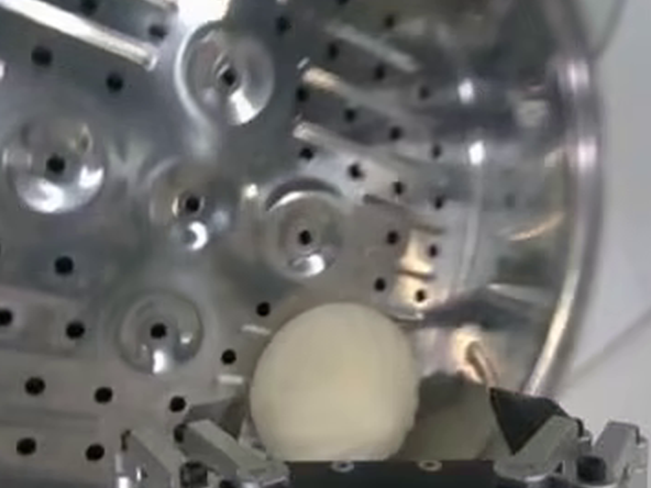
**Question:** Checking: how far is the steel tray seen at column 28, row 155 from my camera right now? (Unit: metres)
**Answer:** 0.215 m

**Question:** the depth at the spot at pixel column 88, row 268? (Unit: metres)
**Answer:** 0.228 m

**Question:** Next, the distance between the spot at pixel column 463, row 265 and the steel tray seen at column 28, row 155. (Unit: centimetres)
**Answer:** 19.1 cm

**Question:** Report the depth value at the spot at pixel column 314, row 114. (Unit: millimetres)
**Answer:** 261 mm

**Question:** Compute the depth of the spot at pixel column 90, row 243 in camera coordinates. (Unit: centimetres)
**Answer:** 22.7 cm

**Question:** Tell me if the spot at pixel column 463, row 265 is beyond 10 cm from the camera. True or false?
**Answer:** True

